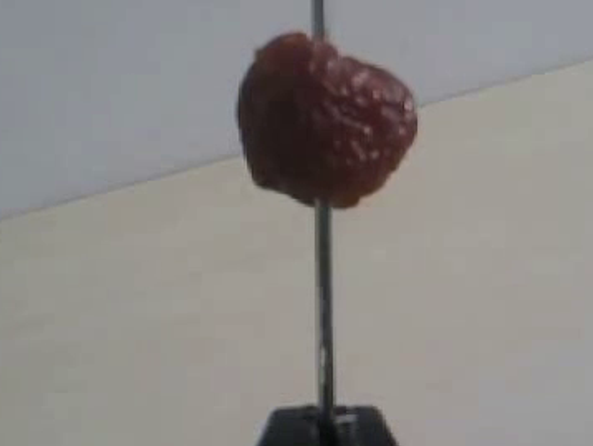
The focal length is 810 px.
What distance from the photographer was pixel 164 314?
0.418 meters

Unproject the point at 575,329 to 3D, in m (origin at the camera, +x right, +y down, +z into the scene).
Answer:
(0.129, 0.049, 0.374)

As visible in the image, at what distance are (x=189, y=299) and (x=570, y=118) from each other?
0.854ft

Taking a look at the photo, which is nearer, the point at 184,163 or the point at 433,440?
the point at 433,440

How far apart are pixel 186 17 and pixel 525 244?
22.2 centimetres

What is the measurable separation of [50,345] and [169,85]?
165 mm

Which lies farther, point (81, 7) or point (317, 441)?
point (81, 7)

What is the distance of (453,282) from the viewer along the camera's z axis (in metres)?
0.407

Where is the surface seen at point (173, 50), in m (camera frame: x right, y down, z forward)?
(-0.070, -0.097, 0.468)

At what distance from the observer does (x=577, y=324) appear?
37.5cm

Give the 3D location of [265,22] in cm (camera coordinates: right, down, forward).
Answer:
(-1.7, -11.5, 47.4)

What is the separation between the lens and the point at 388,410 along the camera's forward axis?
1.155 feet

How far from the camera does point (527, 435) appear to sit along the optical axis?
33.3 cm

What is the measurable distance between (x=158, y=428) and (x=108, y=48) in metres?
0.214

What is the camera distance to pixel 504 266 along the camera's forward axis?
1.351ft

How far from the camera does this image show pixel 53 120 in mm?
473

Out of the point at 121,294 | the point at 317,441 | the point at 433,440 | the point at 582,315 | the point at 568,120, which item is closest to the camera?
the point at 317,441

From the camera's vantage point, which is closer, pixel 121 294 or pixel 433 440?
pixel 433 440

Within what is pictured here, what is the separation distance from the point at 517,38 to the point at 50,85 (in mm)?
291

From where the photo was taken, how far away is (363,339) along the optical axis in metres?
0.386

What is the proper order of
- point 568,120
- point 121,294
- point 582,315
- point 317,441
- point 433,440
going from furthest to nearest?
point 568,120 > point 121,294 > point 582,315 > point 433,440 > point 317,441

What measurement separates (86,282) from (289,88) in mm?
361

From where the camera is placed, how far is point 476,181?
46.8 centimetres
